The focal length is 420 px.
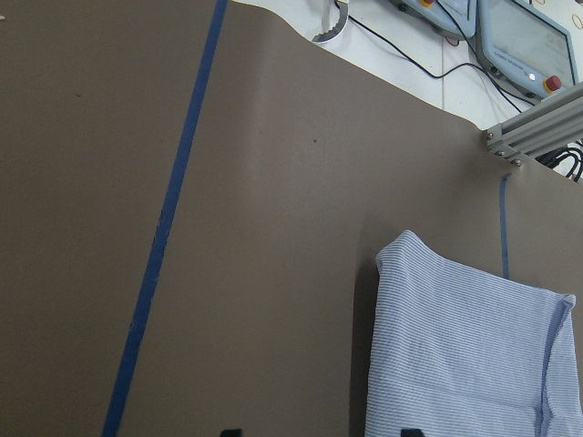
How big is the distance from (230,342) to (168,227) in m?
0.10

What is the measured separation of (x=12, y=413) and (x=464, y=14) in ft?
2.77

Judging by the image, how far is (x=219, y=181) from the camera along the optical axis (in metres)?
0.36

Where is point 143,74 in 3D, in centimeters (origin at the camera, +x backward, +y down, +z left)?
(-35.0, -12.1, 12.3)

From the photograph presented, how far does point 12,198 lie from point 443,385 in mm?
393

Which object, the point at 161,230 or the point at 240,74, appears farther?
the point at 240,74

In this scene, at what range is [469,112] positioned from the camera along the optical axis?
2.415 feet

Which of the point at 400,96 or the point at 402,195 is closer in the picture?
the point at 402,195

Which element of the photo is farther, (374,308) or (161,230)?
(374,308)

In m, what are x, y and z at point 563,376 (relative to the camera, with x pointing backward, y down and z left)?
(-0.497, 0.184, -0.320)

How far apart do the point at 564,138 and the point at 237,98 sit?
0.39m

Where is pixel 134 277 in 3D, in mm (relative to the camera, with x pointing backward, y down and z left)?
(-304, 40, 113)

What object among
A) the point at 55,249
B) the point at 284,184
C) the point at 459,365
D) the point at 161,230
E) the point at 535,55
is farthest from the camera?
the point at 535,55

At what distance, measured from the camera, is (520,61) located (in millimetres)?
812

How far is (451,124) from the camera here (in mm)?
530

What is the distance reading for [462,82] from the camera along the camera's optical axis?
750mm

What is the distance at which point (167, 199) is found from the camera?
1.085ft

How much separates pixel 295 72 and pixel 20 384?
0.35 meters

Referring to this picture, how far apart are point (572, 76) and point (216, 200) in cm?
90.3

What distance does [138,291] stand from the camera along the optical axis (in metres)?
0.30

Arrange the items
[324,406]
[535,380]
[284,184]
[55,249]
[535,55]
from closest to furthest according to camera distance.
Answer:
[55,249] < [324,406] < [284,184] < [535,380] < [535,55]

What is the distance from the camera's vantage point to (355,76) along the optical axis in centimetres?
47.1

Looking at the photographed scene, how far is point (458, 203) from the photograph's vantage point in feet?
1.63
